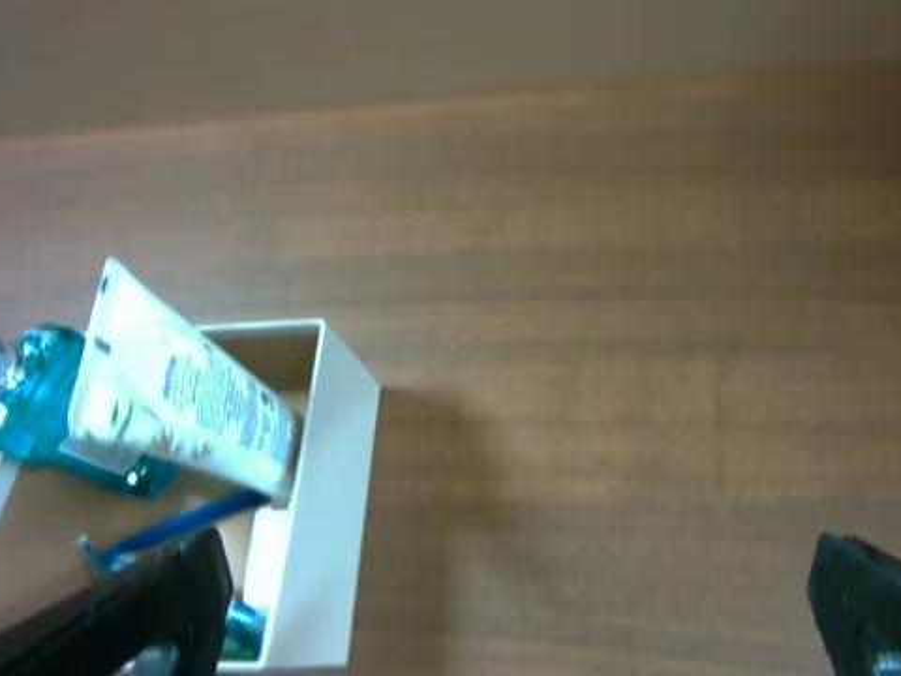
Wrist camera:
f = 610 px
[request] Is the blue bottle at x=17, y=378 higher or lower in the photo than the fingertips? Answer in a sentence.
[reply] The blue bottle at x=17, y=378 is higher in the photo.
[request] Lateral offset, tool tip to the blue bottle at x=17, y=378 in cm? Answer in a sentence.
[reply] It comes to 27.6 centimeters to the left.
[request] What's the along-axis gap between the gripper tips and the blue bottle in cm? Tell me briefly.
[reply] 20.8 centimeters.
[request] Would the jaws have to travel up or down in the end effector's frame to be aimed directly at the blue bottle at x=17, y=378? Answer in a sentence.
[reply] Move the gripper down.
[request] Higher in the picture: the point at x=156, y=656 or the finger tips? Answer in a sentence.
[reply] The finger tips are higher in the picture.
